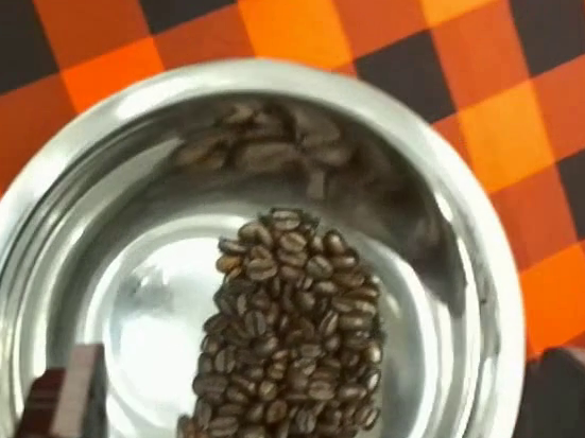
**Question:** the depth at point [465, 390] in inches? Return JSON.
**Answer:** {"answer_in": 12.0}

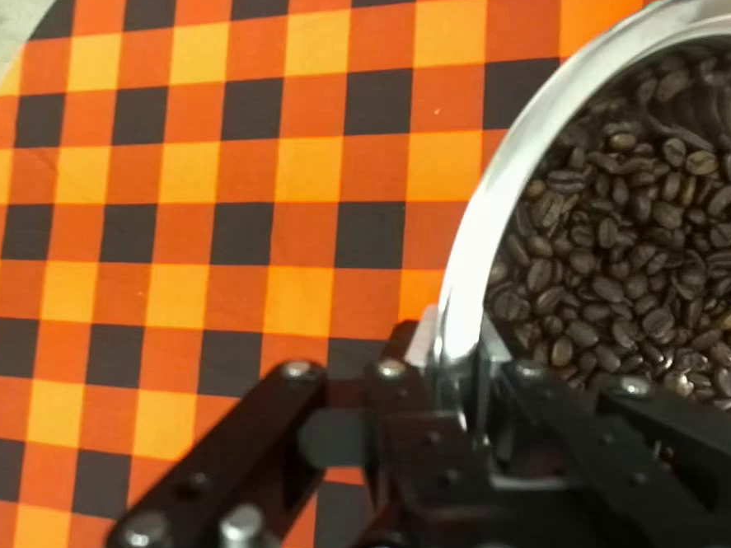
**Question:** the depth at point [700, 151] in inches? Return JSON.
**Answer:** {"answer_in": 8.3}

